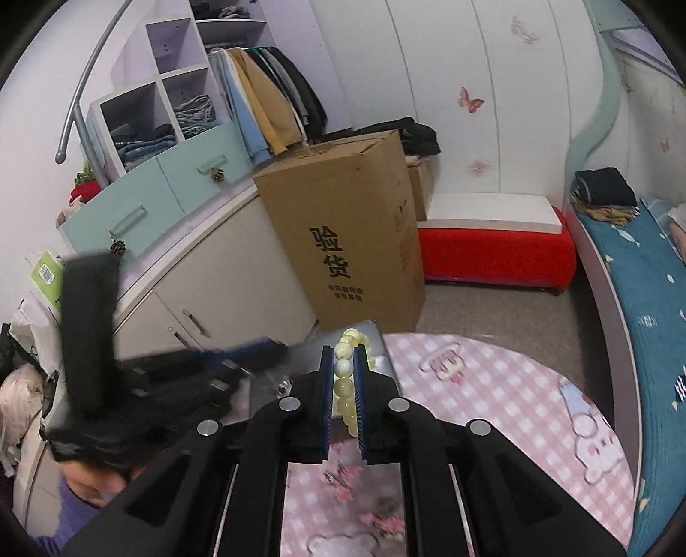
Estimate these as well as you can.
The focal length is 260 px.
At what distance from the camera does the point at column 493, row 374 appear? In centimetres, please.
=> 24.8
Can you tell if the point at column 491, row 320 is more than 160 centimetres away from the camera?
=> No
Which of these two is further from the camera: the point at column 437, row 332, the point at column 421, row 445?
=> point at column 437, row 332
Does the point at column 365, row 411 fall at a range of less than 4.6 centimetres from the camera?
=> No
Which is nearer to the camera, would you say: the point at column 498, row 281 or the point at column 163, row 209?
=> point at column 163, row 209
What distance separates the point at column 491, row 320 from the point at column 365, row 411? In centimetres, please.
=> 123.0
If you stretched a string from the point at column 498, row 281 straight to the point at column 493, row 374, how long would it be? In centimetres, please.
=> 106.8
